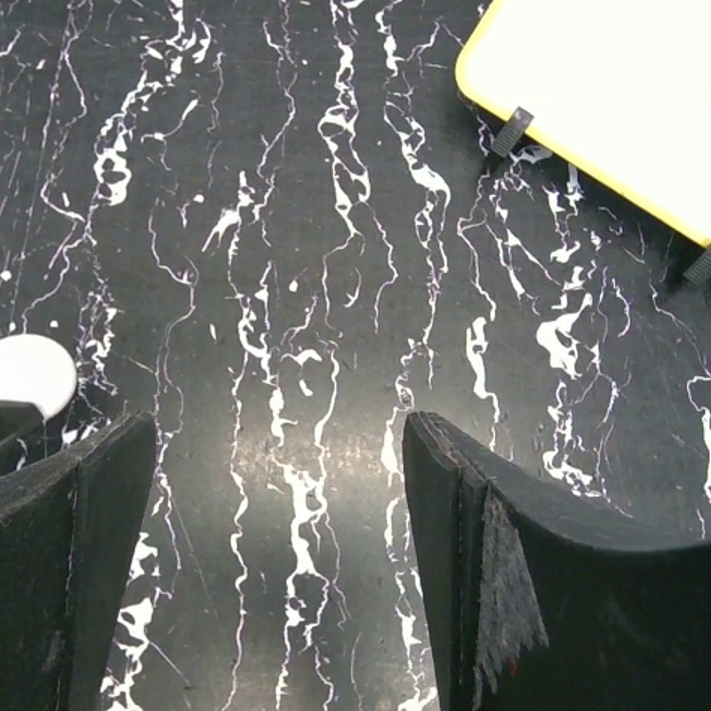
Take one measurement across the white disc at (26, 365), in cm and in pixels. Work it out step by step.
Actual span ≈ 3.4 cm
Opposite edges: (16, 401), (35, 335)
Span in pixels = sqrt((35 - 16)^2 + (401 - 335)^2) = 69 px
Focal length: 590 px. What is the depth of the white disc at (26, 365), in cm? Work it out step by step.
Distance = focal length * actual span / span in pixels = 590 * 3.4 / 69 = 29.1 cm
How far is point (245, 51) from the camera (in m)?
0.432
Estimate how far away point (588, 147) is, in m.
0.375
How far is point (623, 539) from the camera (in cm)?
6.5
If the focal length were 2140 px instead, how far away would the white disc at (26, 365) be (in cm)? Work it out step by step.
Distance = focal length * actual span / span in pixels = 2140 * 3.4 / 69 = 105.4 cm
